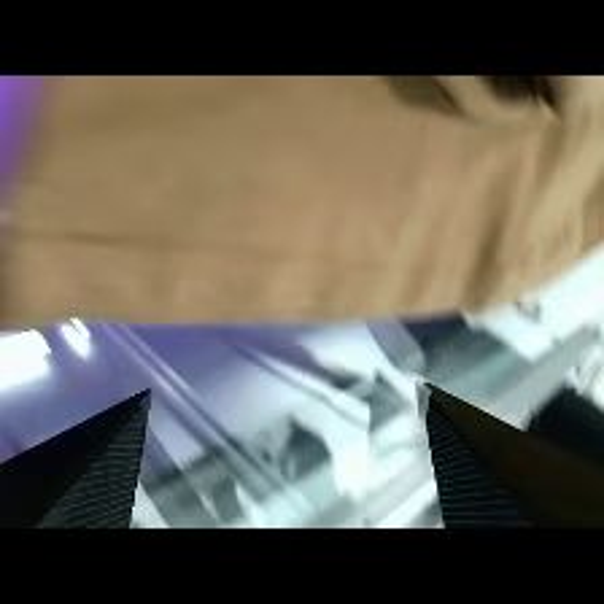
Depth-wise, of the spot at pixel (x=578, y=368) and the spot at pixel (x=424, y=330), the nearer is the spot at pixel (x=424, y=330).
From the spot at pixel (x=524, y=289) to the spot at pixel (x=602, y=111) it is 15.8 cm.
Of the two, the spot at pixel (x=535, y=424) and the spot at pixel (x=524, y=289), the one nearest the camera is the spot at pixel (x=524, y=289).
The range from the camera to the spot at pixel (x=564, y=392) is 67.5 cm.
